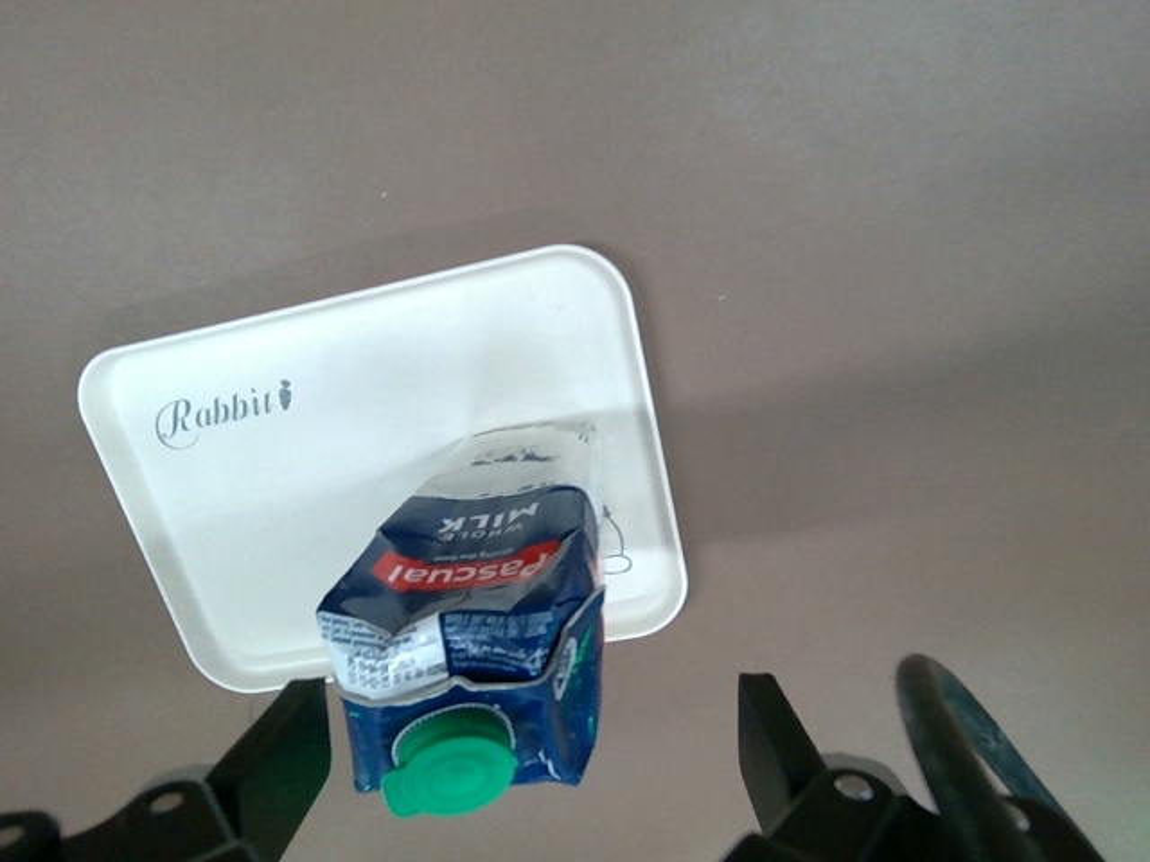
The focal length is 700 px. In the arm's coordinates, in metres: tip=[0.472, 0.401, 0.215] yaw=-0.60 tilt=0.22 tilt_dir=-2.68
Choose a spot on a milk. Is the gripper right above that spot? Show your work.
Milk: pixel (477, 613)
Going straight down, the gripper lands at: (533, 686)
Offset right in the image ≈ -0.015 m
Offset up in the image ≈ 0.014 m
Image right, in the arm's axes = (cos(yaw), sin(yaw)) = (cos(-0.60), sin(-0.60)) = (0.825, -0.565)
Image up, in the arm's axes = (-sin(yaw), cos(yaw)) = (0.565, 0.825)
Move = offset right × image right + offset up × image up = -0.015 × (0.825, -0.565) + 0.014 × (0.565, 0.825) = (-0.004, 0.020) m
Goal = tip + move = (0.472, 0.401) + (-0.004, 0.020) = (0.468, 0.421) m
Distance to move = √((-0.004)² + 0.020²) = 0.02040 m
Lined up (within 0.02 m)? 0.02040 ≥ 0.02, so no
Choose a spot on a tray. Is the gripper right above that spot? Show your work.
Tray: pixel (272, 521)
Going straight down, the gripper lands at: (533, 686)
Offset right in the image ≈ -0.189 m
Offset up in the image ≈ -0.059 m (measured parallel to the ground, though from here the point appears above the landing spot)
Image right, in the arm's axes = (cos(yaw), sin(yaw)) = (cos(-0.60), sin(-0.60)) = (0.825, -0.565)
Image up, in the arm's axes = (-sin(yaw), cos(yaw)) = (0.565, 0.825)
Move = offset right × image right + offset up × image up = -0.189 × (0.825, -0.565) + (-0.059) × (0.565, 0.825) = (-0.189, 0.058) m
Goal = tip + move = (0.472, 0.401) + (-0.189, 0.058) = (0.283, 0.459) m
Distance to move = √((-0.189)² + 0.058²) = 0.198 m
Lined up (within 0.02 m)? 0.198 ≥ 0.02, so no
